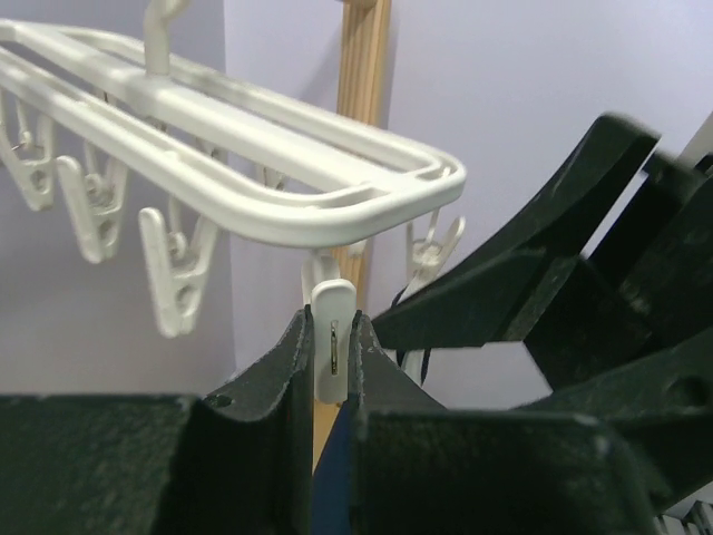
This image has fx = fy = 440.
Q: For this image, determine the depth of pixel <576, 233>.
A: ~15.9 cm
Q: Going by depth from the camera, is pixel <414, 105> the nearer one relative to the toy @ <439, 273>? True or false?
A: not in this picture
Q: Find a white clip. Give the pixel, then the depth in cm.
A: <332, 299>, 13.2 cm
